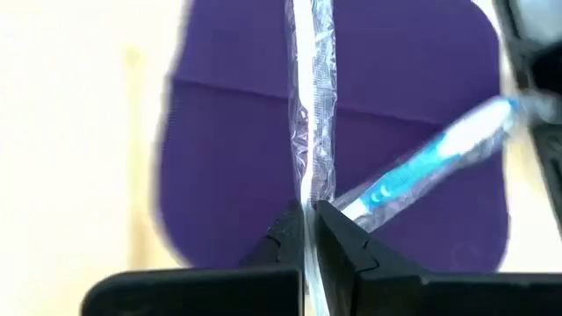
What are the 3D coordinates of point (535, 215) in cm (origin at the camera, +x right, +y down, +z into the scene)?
(14.3, 3.1, 16.0)

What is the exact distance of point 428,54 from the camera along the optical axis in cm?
16.8

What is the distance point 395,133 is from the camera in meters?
0.16

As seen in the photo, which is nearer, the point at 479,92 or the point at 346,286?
the point at 346,286

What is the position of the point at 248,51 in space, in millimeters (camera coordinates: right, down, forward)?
(-18, -58, 151)

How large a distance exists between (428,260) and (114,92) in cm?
18.0

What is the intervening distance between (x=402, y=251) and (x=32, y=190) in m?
0.18

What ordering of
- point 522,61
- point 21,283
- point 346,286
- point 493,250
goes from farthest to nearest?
point 522,61
point 493,250
point 21,283
point 346,286

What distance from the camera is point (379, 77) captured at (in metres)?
0.16

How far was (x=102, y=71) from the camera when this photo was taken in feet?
0.46

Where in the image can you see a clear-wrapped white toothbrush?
[313, 105]

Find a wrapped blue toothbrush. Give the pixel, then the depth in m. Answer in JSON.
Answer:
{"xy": [421, 171], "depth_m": 0.144}

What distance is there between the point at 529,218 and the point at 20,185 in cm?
26.1

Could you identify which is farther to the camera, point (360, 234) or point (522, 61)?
point (522, 61)

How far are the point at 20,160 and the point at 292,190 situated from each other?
0.416 ft

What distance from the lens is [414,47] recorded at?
0.548 feet

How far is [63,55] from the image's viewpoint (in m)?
0.14

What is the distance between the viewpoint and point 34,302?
0.12 metres

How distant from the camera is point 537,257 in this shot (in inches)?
6.13
